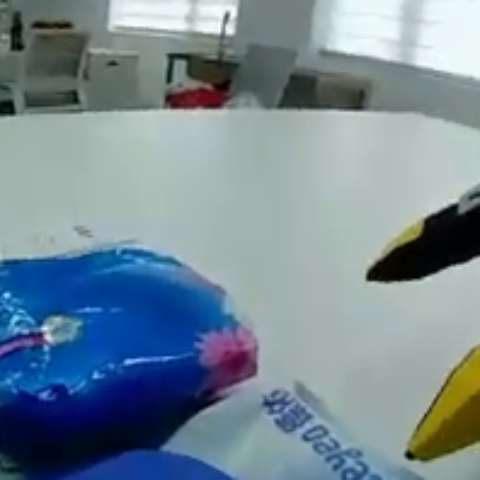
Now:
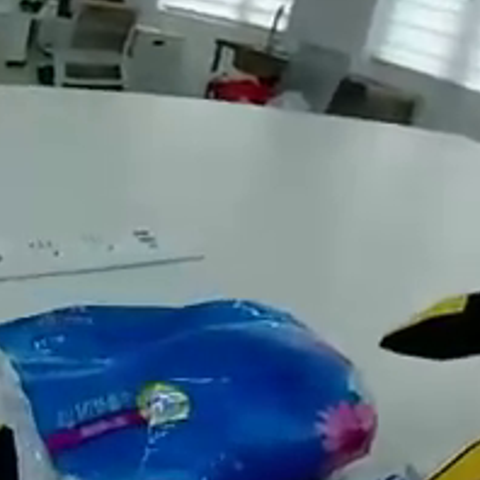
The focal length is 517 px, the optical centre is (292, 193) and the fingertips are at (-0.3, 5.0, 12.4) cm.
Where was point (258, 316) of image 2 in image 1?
[144, 259]
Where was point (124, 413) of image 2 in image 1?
[31, 336]
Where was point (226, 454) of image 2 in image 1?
[111, 363]
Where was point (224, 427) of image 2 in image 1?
[112, 345]
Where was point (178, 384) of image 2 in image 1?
[74, 313]
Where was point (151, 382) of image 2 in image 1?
[53, 313]
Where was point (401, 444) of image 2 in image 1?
[292, 366]
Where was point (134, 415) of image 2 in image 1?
[39, 338]
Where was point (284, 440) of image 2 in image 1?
[165, 356]
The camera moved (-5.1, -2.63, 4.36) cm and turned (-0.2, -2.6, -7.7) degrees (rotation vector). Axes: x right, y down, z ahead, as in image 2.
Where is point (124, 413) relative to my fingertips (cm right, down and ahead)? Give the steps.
Same point in image 1: (31, 336)
Lens distortion: large, but it mostly cancels out here
With the camera's turn undone = (31, 336) rotated by (0.2, 2.6, 7.7) degrees = (44, 297)
Disparity in y = 297 - 413 = -116 px
Pixels from centre = 297 - 193 = 104 px
Depth = (focal length * move down - pixels from centre * move ahead) / disparity = (517 * (-2.63) - 104 * 4.36) / (-116) = (-1359.71 - 453.44) / (-116) = -1813.15 / (-116) = 15.6 cm
Right of the camera ~ -5.6 cm
Down from the camera ~ 7.4 cm
Offset = (right, down, depth) - fingertips = (-5.6, 7.4, 15.6) - (-0.3, 5.0, 12.4) = (-5.3, 2.4, 3.2) cm
Would closing now pinch that exact spot? no
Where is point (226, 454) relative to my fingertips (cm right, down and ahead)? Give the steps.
Same point in image 1: (111, 363)
Lens distortion: too large to triangulate
Depth ~ 14.9 cm
Right of the camera ~ -2.1 cm
Down from the camera ~ 8.3 cm
Offset = (right, down, depth) - fingertips = (-2.1, 8.3, 14.9) - (-0.3, 5.0, 12.4) = (-1.8, 3.3, 2.5) cm
Would closing now pinch that exact spot? no
